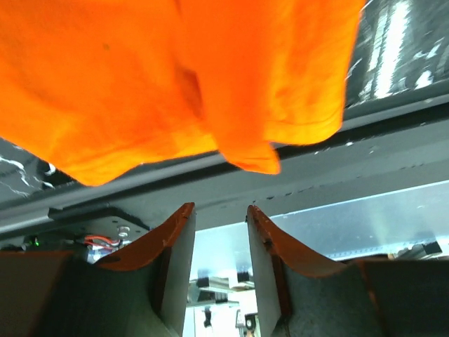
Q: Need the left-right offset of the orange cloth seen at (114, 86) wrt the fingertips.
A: 4.9 centimetres to the left
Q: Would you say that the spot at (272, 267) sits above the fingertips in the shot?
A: no
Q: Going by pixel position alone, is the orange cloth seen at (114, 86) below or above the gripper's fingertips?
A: above
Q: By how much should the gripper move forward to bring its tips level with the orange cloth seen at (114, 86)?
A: 2.9 centimetres
